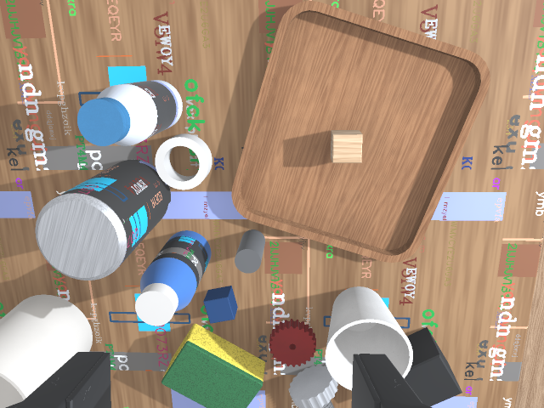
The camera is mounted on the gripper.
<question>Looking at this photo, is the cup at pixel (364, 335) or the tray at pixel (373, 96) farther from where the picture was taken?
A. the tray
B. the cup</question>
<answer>B</answer>
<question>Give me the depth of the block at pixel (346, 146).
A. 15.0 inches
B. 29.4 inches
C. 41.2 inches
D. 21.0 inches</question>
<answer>A</answer>
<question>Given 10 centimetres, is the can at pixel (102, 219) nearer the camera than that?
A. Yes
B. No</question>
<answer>B</answer>
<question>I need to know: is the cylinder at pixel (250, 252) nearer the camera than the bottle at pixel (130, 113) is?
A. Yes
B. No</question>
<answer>B</answer>
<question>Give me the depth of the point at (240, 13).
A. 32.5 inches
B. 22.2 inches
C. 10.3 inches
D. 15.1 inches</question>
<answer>D</answer>
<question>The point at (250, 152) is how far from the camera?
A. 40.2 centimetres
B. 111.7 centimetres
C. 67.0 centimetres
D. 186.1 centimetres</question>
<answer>A</answer>
